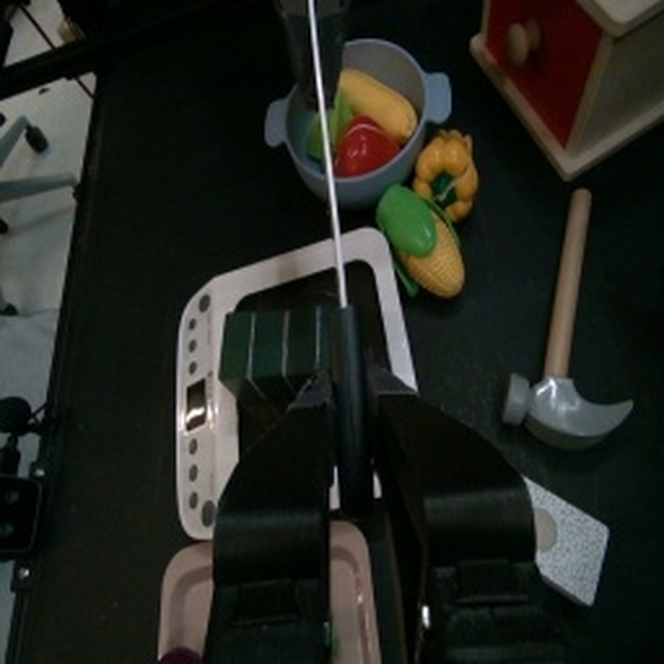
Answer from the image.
1. Range to the hammer at pixel (558,390)? A rough figure will do.
28cm.
2. depth from camera for the point at (543,247)
A rough figure will do.
34cm.
3. Find the distance between the point at (613,426) and the camera. A rough figure will do.
26cm.
